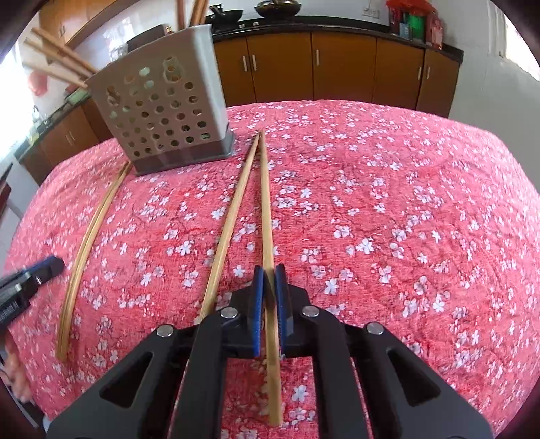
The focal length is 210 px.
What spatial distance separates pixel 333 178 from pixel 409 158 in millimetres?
105

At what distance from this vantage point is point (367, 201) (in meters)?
0.16

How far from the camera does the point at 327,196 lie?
16.4cm

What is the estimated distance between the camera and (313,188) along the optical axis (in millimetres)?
171

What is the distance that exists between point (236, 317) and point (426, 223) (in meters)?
0.16

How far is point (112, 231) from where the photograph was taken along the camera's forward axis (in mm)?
165

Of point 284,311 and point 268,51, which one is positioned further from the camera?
point 268,51

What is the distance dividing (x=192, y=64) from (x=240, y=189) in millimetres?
117

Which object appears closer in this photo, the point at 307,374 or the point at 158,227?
the point at 307,374

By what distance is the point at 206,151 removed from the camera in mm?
205

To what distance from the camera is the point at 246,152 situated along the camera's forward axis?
0.702ft

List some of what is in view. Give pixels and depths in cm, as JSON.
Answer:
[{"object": "grey perforated utensil holder", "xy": [162, 111], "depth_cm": 16.0}]

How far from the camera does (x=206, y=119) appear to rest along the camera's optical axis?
0.18m

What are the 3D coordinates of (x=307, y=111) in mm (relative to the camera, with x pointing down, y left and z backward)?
(-154, -54, -265)

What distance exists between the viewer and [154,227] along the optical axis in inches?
6.36

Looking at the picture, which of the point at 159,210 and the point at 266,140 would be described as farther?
the point at 266,140

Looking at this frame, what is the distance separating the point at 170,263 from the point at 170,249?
0.043 feet

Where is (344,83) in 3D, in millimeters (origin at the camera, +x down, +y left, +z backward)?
(-867, -481, -1066)
